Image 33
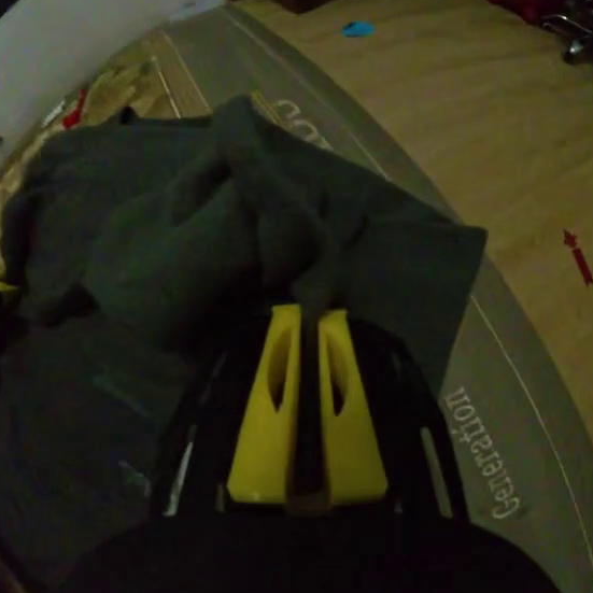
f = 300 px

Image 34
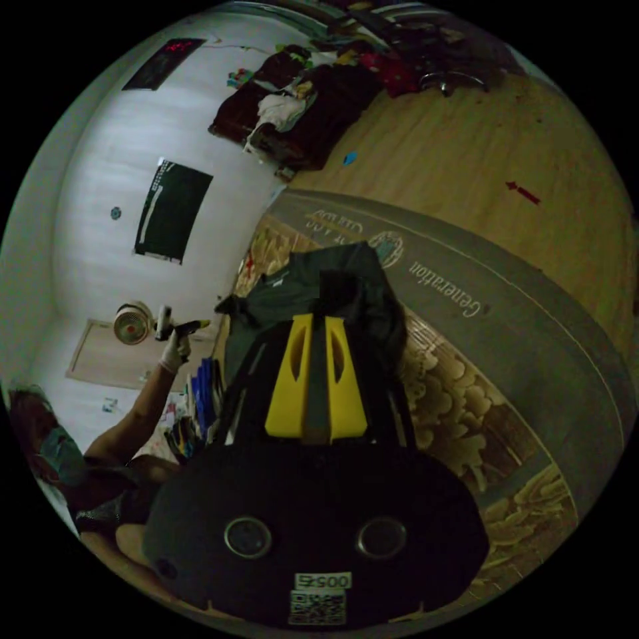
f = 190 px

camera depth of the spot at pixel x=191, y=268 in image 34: 1969 millimeters
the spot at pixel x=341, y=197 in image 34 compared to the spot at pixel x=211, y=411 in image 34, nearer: The spot at pixel x=341, y=197 in image 34
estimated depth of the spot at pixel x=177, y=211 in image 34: 1485 millimeters
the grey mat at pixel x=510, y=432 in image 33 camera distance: 190 millimeters
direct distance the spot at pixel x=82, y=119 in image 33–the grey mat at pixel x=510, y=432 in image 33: 699 millimeters
